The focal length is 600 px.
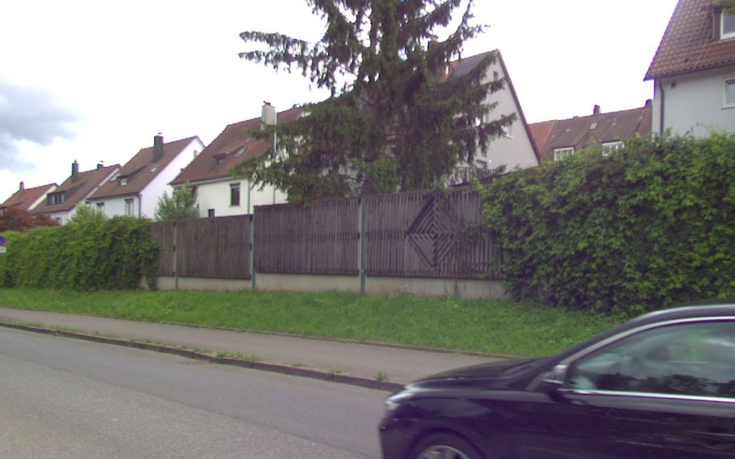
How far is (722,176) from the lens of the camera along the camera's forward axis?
9.14 metres

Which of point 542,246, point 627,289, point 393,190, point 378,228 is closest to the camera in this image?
point 627,289

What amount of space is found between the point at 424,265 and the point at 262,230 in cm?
672

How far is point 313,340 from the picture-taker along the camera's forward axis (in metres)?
13.2

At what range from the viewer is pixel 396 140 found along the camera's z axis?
1889 cm

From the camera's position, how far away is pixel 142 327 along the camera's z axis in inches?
728

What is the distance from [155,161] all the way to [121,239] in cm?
2950

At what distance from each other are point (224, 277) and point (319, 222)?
5.08 metres

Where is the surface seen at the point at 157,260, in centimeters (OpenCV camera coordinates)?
(-804, 117, 2385)

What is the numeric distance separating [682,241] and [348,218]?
880 cm

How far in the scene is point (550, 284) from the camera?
1188cm

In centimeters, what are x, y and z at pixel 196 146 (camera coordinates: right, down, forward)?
(-1455, -690, 5326)

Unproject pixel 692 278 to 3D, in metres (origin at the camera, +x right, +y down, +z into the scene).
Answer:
(5.30, 0.77, 9.49)

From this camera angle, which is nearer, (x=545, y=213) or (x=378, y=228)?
(x=545, y=213)

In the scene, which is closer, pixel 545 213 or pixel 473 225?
pixel 545 213

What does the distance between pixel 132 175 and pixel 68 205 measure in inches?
525

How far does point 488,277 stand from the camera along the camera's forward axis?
1262 cm

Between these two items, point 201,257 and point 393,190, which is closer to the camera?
point 393,190

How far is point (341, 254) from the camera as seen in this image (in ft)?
53.9

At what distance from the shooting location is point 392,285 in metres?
15.2

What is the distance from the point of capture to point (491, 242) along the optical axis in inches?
515

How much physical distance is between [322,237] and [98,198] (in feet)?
146

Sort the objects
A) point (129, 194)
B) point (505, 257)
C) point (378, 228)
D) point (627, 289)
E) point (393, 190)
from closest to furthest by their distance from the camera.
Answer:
point (627, 289) → point (505, 257) → point (378, 228) → point (393, 190) → point (129, 194)
